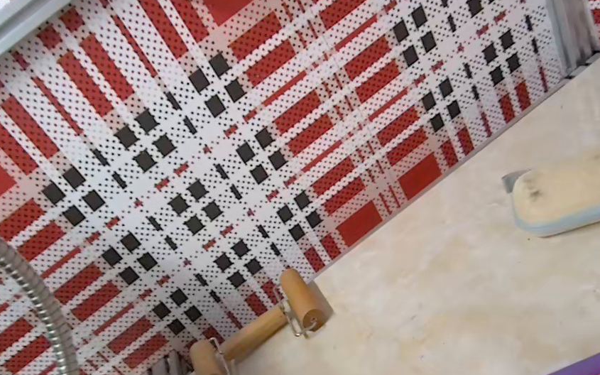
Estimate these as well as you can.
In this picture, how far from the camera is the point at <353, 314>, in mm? approx. 538 millimetres
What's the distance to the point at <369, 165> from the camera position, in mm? approx. 711 millimetres
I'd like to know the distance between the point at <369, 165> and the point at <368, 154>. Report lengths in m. approx. 0.016 metres
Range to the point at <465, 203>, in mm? approx. 590 millimetres
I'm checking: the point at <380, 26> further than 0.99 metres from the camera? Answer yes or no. no
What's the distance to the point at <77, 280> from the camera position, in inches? approx. 24.3 inches
